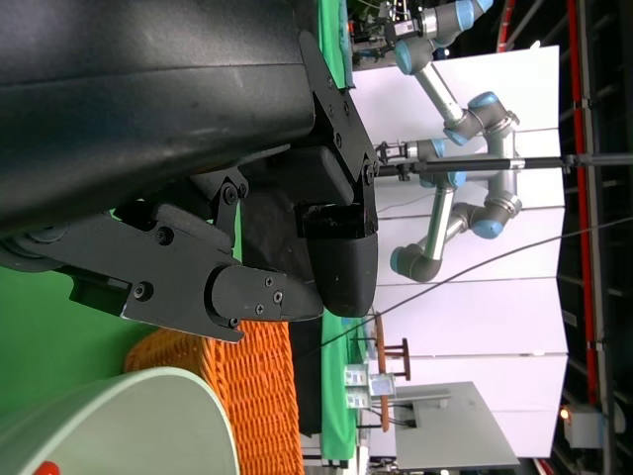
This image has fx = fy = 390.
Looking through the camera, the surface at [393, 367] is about 215 cm away.
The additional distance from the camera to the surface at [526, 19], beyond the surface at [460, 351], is 284 cm.
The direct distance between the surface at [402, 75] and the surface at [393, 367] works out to 157 cm.
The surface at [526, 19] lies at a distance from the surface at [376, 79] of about 429 cm.
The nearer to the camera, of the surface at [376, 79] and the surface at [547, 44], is the surface at [376, 79].
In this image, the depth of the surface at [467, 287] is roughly 215 cm.
